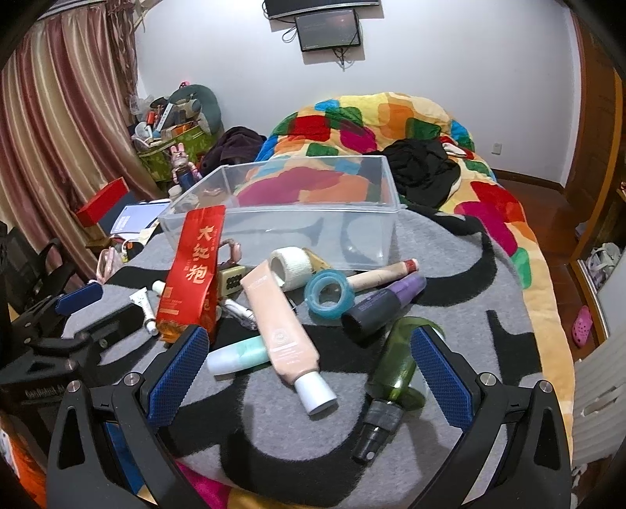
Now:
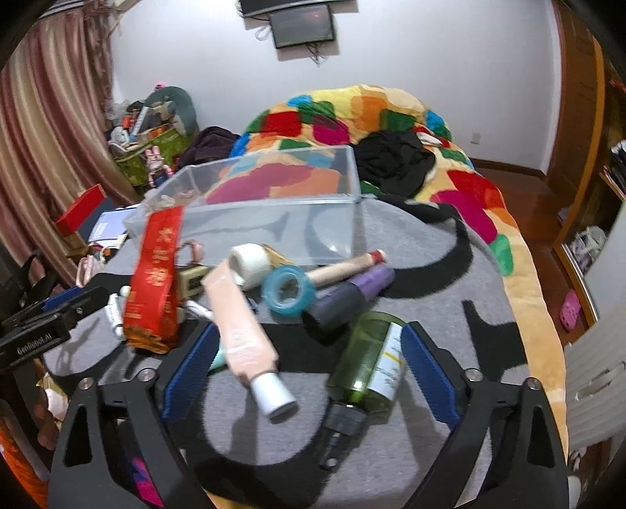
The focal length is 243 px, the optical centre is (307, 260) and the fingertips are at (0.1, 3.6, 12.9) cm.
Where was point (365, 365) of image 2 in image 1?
[404, 366]
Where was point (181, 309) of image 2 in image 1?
[219, 307]
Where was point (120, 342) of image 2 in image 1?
[150, 337]
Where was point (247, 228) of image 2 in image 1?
[282, 230]
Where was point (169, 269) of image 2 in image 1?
[209, 267]
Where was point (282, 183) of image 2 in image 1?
[311, 187]
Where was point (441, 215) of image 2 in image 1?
[469, 228]
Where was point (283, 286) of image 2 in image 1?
[322, 290]
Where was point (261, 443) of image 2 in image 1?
[300, 439]
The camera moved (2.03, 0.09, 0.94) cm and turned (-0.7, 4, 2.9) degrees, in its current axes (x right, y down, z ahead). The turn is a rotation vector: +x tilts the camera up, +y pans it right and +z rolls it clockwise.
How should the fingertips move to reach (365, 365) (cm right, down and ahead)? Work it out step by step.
Same point in image 1: (404, 366)
Lens distortion: too large to triangulate
Depth ≈ 11.5 cm
Right of the camera ≈ 3.0 cm
Down from the camera ≈ 5.5 cm
From the fingertips = (right, down, depth) − fingertips = (3.0, 5.5, 11.5) − (0.1, 3.6, 12.9) = (2.9, 1.9, -1.4) cm
Would the fingertips close on that exact spot? maybe
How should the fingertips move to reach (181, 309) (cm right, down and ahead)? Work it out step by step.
Same point in image 1: (219, 307)
Lens distortion: too large to triangulate
Depth ≈ 19.3 cm
Right of the camera ≈ -11.3 cm
Down from the camera ≈ 4.4 cm
From the fingertips = (right, down, depth) − fingertips = (-11.3, 4.4, 19.3) − (0.1, 3.6, 12.9) = (-11.4, 0.8, 6.4) cm
Would the fingertips close on that exact spot? no
